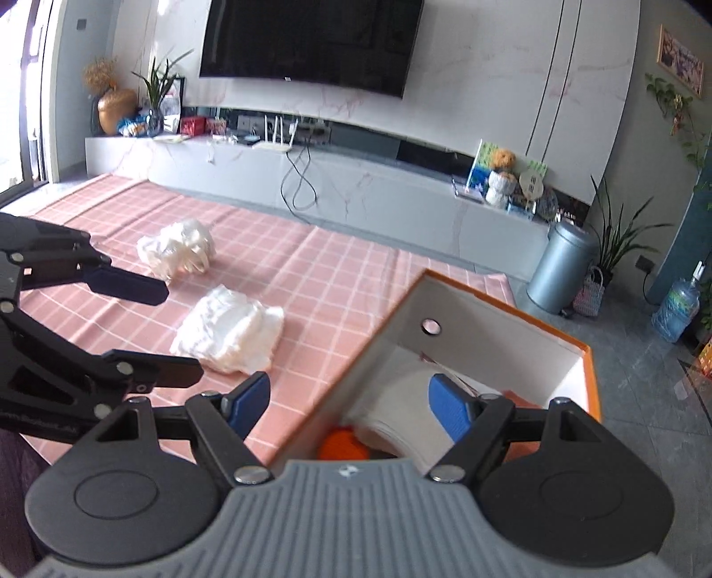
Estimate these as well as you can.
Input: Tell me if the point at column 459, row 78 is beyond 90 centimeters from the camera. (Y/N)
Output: Y
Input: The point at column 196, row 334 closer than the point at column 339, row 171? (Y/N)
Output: Y
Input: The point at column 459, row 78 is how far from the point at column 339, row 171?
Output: 79 centimeters
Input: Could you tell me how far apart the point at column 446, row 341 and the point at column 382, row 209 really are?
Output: 128 centimeters
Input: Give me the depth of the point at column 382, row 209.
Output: 155 centimeters
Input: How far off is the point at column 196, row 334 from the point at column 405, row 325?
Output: 24 centimeters
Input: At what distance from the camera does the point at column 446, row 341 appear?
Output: 38 centimeters
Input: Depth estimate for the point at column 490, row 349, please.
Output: 35 centimeters
